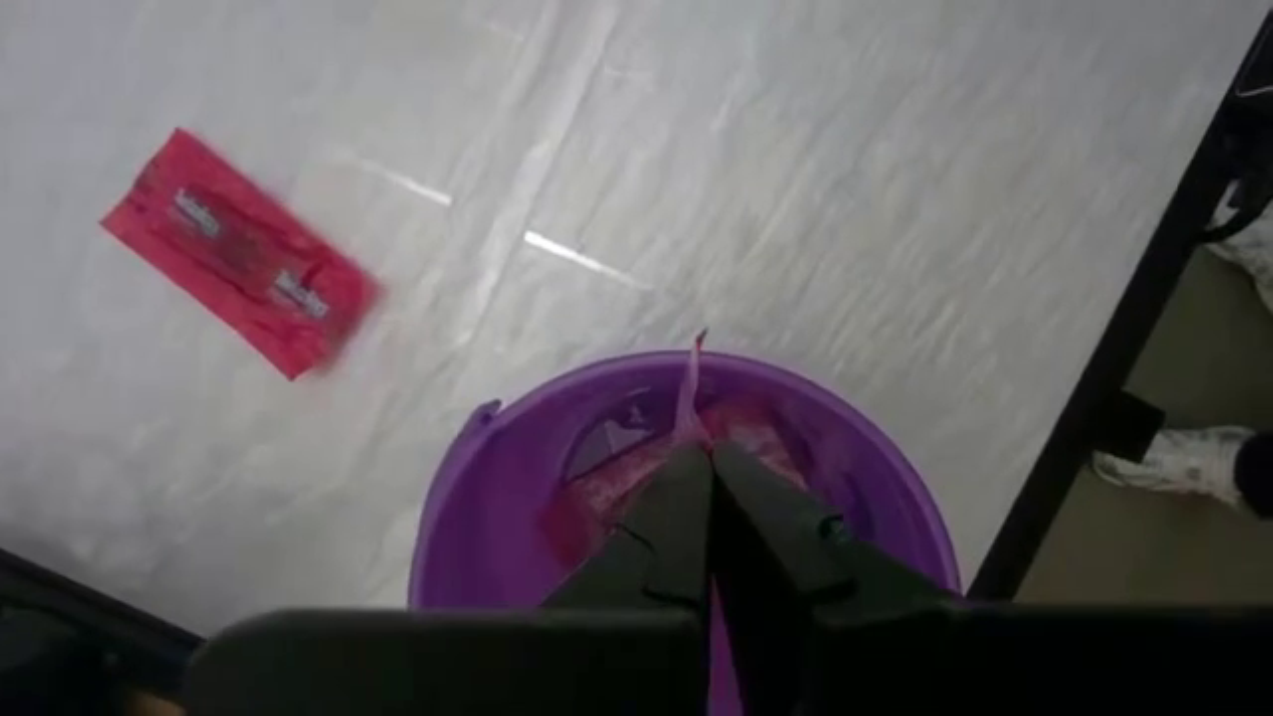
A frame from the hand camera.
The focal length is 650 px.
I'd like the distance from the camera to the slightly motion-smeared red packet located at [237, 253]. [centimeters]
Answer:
28.2 cm
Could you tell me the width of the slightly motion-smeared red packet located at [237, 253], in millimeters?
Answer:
56 mm
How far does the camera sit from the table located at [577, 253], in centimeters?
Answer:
28.1 cm
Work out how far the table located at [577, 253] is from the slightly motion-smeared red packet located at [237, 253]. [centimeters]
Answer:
15.0 cm
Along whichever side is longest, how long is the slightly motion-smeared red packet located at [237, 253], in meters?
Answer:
0.115 m
